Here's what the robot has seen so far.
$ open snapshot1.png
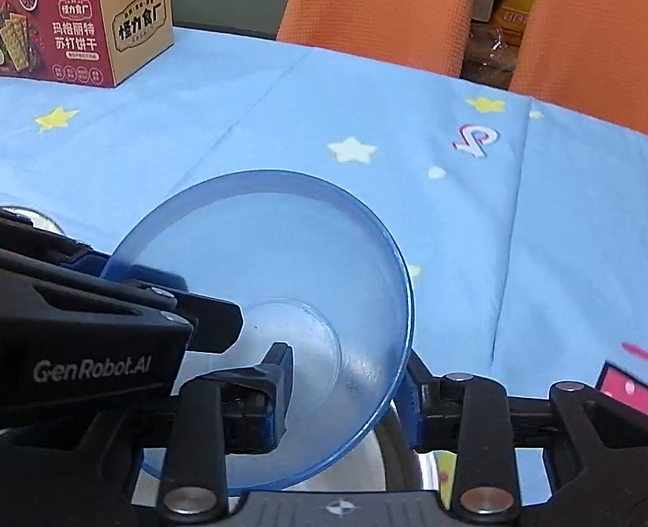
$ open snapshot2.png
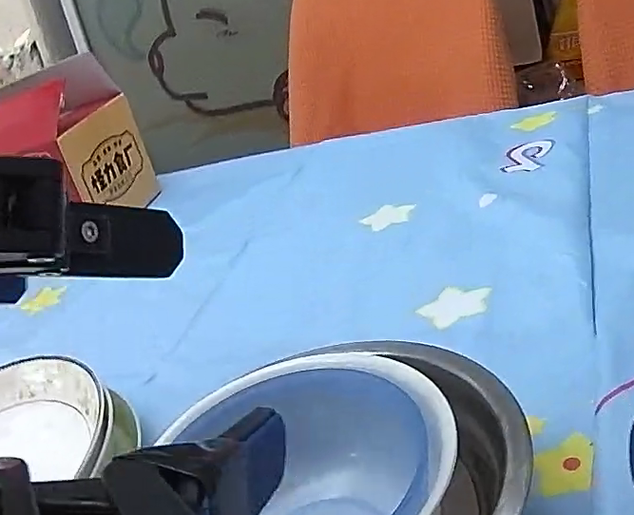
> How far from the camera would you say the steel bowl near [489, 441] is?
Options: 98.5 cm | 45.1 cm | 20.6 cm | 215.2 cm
20.6 cm
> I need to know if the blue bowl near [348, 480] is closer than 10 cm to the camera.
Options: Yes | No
No
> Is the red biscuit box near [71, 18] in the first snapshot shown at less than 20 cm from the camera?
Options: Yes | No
No
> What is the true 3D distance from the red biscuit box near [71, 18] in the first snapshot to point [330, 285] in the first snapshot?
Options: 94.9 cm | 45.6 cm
45.6 cm
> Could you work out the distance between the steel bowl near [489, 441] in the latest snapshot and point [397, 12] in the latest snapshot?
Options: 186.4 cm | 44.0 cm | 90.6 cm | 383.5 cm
90.6 cm
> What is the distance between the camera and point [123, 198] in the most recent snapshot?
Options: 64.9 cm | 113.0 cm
64.9 cm
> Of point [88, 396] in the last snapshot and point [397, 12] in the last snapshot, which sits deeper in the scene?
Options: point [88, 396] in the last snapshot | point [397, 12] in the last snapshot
point [397, 12] in the last snapshot
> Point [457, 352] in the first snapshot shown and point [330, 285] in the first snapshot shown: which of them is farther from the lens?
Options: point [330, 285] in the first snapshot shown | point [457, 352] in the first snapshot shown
point [457, 352] in the first snapshot shown
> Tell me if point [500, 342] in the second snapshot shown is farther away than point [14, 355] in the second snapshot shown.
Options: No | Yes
No
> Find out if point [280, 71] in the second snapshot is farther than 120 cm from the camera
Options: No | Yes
Yes
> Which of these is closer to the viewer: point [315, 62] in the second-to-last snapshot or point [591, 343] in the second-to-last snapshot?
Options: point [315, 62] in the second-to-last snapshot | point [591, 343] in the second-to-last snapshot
point [591, 343] in the second-to-last snapshot
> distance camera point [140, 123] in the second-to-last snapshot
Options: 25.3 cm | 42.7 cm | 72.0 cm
42.7 cm
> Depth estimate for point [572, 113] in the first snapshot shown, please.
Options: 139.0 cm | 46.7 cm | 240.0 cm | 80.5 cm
46.7 cm
